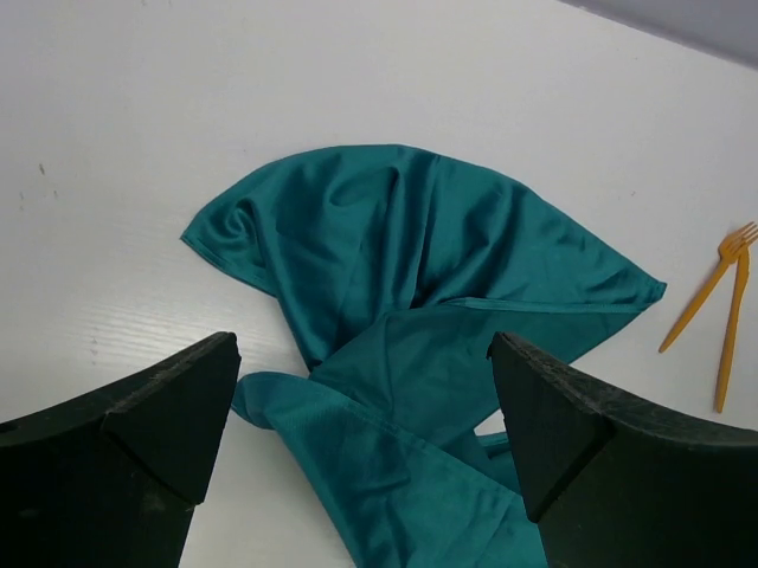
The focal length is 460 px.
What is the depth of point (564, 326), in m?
0.408
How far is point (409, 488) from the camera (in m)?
0.323
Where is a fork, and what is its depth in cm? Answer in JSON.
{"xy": [736, 243], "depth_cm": 48.1}
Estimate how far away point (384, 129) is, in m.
0.398
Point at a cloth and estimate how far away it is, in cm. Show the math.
Position in the image: (398, 255)
Endpoints: (321, 499), (466, 163)
Size in the image = √((466 - 321)² + (499 - 163)²) = 366 px
Physical size ≈ 29.1 cm
Depth = focal length · physical size / size in the image = 460 · 29.1 / 366 = 36.6 cm
